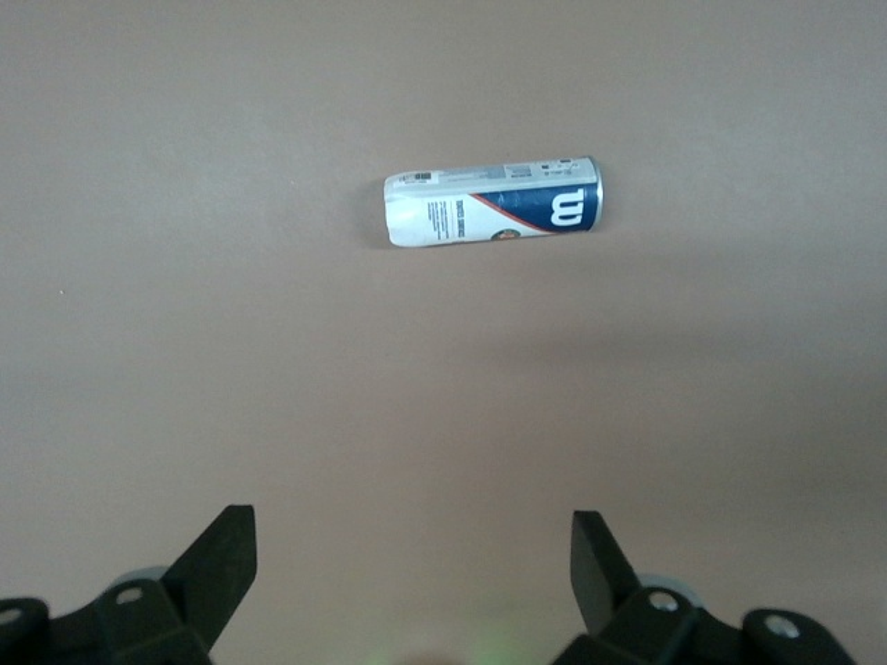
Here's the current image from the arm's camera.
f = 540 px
What is the depth value of the can?
A) 28 centimeters
B) 52 centimeters
B) 52 centimeters
how big is the can lengthwise
A) 10 centimeters
B) 21 centimeters
C) 4 centimeters
B) 21 centimeters
Not the length, the width: how wide is the can?
A) 14 centimeters
B) 2 centimeters
C) 7 centimeters
D) 4 centimeters
C) 7 centimeters
